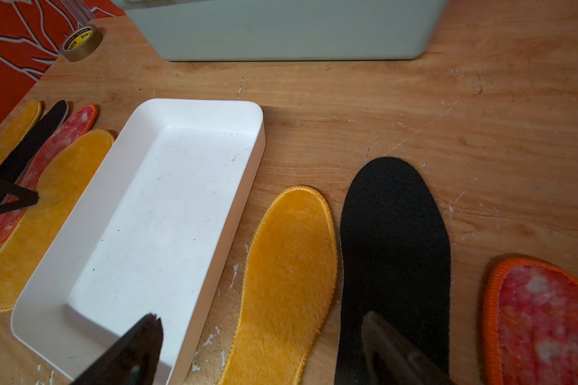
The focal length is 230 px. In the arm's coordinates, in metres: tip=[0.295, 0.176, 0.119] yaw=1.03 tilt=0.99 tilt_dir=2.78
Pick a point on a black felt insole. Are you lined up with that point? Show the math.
Black felt insole: pixel (394, 226)
Where the gripper would land if lowered straight down: (294, 327)
Gap right in the image ~ 0.090 m
Gap up in the image ~ 0.072 m
Image right, in the arm's axes = (cos(yaw), sin(yaw)) = (cos(1.03), sin(1.03)) = (0.515, 0.857)
Image up, in the arm's axes = (-sin(yaw), cos(yaw)) = (-0.857, 0.515)
Move = gap right * image right + gap up * image up = 0.090 * (0.515, 0.857) + 0.072 * (-0.857, 0.515) = (-0.015, 0.114) m
New position = tip + move = (0.295, 0.176) + (-0.015, 0.114) = (0.280, 0.290) m
Length of the move = sqrt((-0.015)**2 + 0.114**2) = 0.115 m
Lined up (within 0.02 m)? 0.115 >= 0.02, so no
